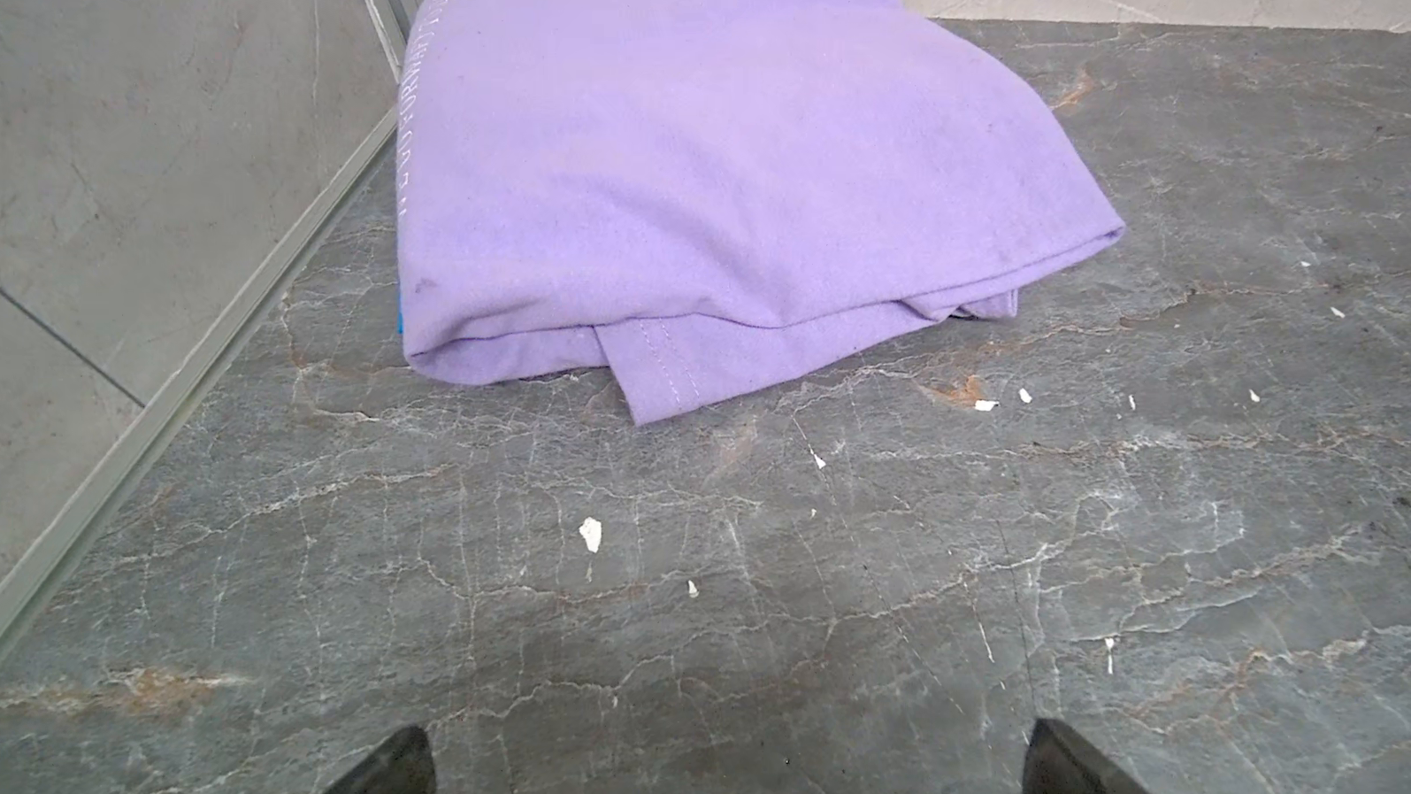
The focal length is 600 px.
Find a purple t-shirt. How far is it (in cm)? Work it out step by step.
Location: (723, 173)
Edge pixels: (398, 241), (998, 62)
Size in the image = √((998 - 398)² + (241 - 62)²) = 626 px
Actual size ≈ 21.4 cm
Distance = focal length × actual size / size in the image = 600 × 21.4 / 626 = 20.5 cm
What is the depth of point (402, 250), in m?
0.182
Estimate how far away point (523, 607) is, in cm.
16.1
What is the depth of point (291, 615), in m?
0.162
